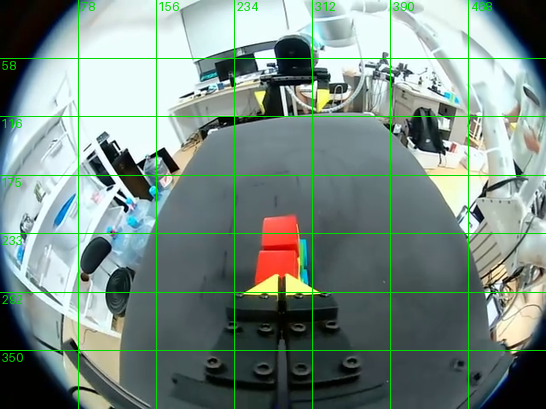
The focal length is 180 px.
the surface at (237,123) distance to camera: 2.457 m.
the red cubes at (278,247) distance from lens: 0.148 m.
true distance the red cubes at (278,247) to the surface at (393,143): 0.505 m.
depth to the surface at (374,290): 0.208 m.
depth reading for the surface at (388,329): 0.167 m.
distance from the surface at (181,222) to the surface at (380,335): 0.418 m.
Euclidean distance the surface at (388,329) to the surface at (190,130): 3.411 m.
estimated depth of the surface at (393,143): 0.441 m.
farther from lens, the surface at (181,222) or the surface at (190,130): The surface at (190,130).
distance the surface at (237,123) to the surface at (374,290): 2.771 m.
